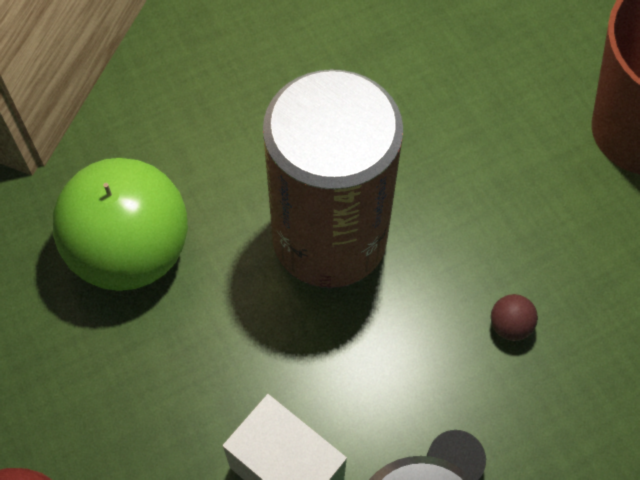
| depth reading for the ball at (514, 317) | 52.7 cm |
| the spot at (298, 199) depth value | 47.2 cm |
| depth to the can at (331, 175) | 45.2 cm |
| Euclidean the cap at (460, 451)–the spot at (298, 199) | 15.4 cm |
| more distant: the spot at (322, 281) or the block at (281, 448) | the spot at (322, 281) |
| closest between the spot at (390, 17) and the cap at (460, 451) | the cap at (460, 451) |
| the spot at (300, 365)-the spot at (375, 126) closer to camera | the spot at (375, 126) |
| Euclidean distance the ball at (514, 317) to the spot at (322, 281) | 10.6 cm |
